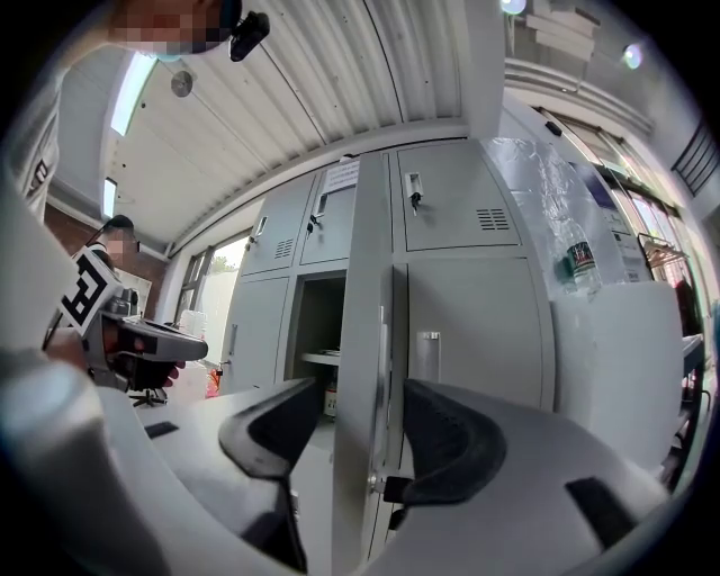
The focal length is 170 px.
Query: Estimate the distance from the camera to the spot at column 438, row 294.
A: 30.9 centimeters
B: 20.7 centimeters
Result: A: 30.9 centimeters
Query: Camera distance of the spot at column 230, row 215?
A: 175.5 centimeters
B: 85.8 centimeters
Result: A: 175.5 centimeters
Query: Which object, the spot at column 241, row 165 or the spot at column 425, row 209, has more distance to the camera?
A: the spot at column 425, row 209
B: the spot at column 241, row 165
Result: B: the spot at column 241, row 165
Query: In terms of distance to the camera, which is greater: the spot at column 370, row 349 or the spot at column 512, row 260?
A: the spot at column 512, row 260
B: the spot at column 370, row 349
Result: A: the spot at column 512, row 260
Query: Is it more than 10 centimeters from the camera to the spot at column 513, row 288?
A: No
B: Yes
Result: B: Yes
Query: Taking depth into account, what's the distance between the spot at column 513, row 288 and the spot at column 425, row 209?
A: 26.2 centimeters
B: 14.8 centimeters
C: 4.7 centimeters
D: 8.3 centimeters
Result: A: 26.2 centimeters
